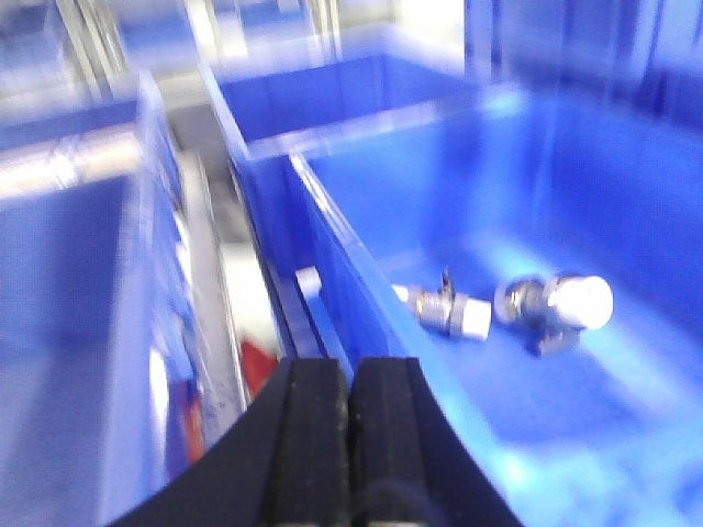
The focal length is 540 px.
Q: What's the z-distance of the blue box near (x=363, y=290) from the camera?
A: 341 mm
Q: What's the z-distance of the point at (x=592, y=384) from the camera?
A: 430 mm
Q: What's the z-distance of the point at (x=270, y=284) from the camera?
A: 602 mm
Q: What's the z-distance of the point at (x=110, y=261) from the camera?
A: 520 mm
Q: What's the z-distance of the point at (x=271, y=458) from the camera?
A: 79 mm
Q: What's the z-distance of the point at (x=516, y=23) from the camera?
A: 745 mm
